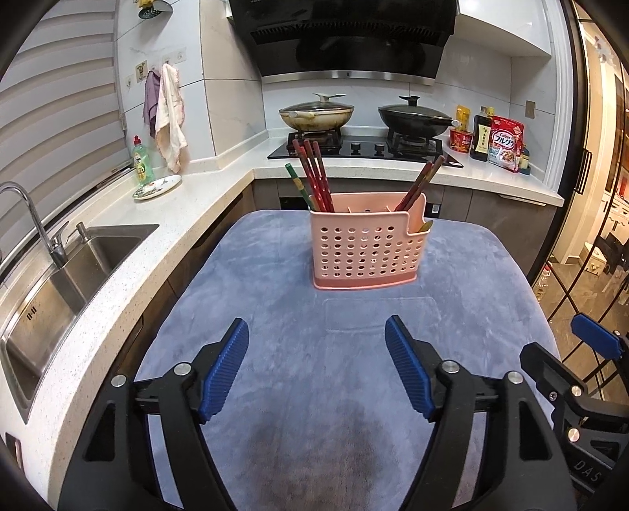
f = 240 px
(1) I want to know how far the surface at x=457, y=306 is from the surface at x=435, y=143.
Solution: 34.6in
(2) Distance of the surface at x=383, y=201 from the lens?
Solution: 14.5in
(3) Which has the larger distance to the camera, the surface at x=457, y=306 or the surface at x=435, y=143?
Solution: The surface at x=435, y=143
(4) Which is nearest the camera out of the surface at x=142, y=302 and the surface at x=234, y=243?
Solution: The surface at x=142, y=302
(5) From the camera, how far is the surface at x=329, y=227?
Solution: 12.9in
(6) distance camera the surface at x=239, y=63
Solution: 30.8in
